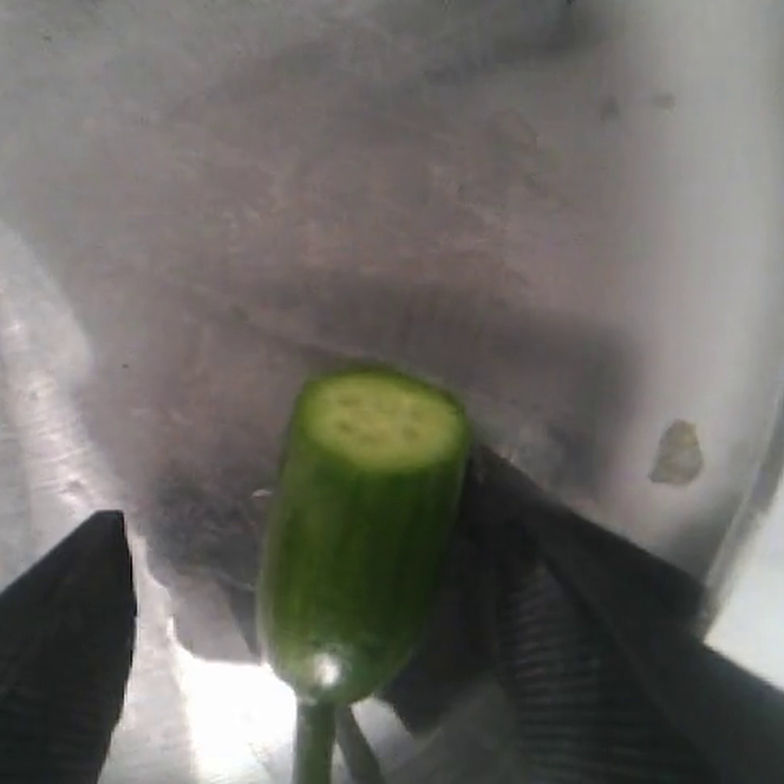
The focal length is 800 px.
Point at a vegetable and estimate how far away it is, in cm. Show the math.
Pixel: (363, 521)
Opposite edges: (262, 557), (434, 597)
Size in the image = √((434 − 262)² + (597 − 557)²) = 177 px
True size ≈ 2.3 cm
Distance from the camera = focal length × true size / size in the image = 800 × 2.3 / 177 = 10.4 cm
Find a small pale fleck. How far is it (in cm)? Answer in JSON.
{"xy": [678, 453], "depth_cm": 11.4}
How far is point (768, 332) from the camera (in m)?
0.12
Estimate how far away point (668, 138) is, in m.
0.12
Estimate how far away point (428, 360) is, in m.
0.12
